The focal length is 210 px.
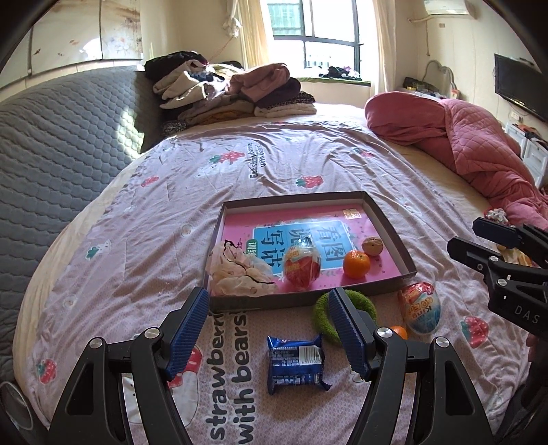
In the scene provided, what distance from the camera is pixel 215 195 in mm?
478

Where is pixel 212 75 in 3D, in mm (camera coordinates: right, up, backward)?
(-404, 1114, -1130)

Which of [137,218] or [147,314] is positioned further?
[137,218]

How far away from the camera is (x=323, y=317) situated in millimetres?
227

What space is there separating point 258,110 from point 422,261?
1.18 meters

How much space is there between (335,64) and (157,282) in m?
3.75

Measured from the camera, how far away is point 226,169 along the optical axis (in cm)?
57.7

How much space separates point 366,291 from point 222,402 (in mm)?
228

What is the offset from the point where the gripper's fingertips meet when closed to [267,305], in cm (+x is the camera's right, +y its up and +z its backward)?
(-0.4, -5.6, -13.0)

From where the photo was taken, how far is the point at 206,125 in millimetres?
1101

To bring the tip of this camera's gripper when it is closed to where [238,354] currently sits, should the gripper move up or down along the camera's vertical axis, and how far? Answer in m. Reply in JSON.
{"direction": "down", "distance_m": 0.107}

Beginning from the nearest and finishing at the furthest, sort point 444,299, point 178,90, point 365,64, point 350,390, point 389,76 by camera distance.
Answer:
point 350,390 → point 444,299 → point 178,90 → point 389,76 → point 365,64

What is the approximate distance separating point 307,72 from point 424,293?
10.391ft

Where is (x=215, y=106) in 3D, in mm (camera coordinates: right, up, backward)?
(-339, 793, -1109)

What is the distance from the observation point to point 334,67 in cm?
221.6

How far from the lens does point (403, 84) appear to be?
2014 mm

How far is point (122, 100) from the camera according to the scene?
72.9cm

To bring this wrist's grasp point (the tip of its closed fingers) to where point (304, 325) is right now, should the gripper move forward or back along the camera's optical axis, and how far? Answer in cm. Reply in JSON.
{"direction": "forward", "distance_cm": 11.3}

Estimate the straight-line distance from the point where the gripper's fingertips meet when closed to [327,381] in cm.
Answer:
15.4

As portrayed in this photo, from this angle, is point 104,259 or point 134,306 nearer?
point 134,306

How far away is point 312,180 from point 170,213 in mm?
354

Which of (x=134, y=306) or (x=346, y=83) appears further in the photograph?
(x=346, y=83)

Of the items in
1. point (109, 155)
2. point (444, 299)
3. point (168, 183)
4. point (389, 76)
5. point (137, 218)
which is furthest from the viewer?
point (389, 76)

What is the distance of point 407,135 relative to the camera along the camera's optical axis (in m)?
0.68

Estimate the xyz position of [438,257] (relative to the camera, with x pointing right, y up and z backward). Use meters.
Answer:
(0.300, -0.041, -0.289)

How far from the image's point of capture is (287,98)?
1.06m

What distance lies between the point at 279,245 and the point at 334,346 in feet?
0.62
